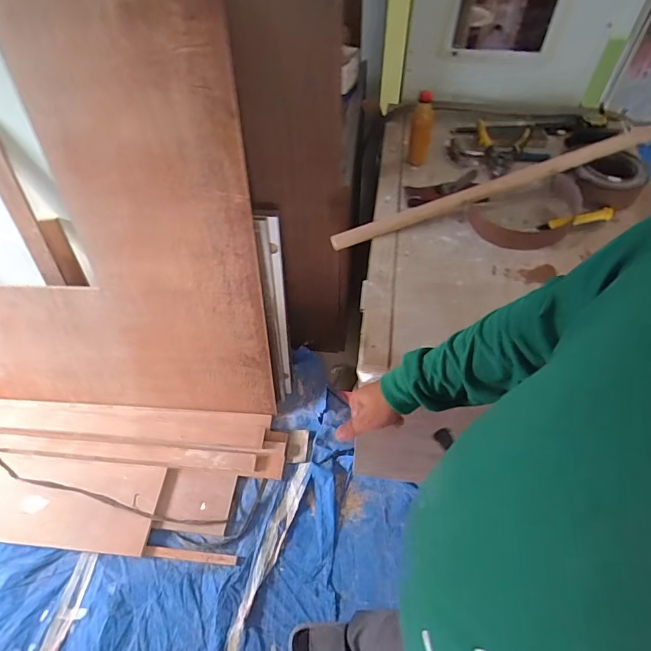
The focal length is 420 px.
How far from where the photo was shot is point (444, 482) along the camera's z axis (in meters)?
0.356

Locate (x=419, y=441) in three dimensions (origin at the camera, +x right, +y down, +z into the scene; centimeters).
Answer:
(22.3, 27.4, 100.1)

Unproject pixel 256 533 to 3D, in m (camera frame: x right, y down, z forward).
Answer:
(-0.206, 0.622, 1.263)

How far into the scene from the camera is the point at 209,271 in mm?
1122

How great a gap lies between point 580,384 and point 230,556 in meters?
1.208

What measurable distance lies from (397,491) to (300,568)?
36.3cm

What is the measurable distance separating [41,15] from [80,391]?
3.602 ft

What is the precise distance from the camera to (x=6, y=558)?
1.237 meters

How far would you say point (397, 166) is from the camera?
107.5 cm

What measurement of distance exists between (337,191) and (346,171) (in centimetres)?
5.4

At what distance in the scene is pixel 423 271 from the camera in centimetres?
87.5

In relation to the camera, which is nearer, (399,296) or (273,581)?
(399,296)

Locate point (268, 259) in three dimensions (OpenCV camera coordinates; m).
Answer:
(-0.155, -0.178, 1.149)

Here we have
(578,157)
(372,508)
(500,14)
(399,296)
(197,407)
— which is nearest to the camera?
(399,296)

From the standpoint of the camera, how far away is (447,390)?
544 mm

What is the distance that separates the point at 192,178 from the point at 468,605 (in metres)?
0.935

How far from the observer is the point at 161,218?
1017mm

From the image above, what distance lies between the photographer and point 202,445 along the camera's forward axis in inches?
54.86

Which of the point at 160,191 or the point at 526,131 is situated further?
the point at 526,131

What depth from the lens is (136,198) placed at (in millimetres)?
1006

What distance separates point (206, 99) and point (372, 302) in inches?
20.82

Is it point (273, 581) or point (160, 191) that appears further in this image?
point (273, 581)

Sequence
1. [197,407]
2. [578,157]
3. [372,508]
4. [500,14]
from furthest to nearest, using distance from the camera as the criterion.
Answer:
[197,407], [372,508], [500,14], [578,157]
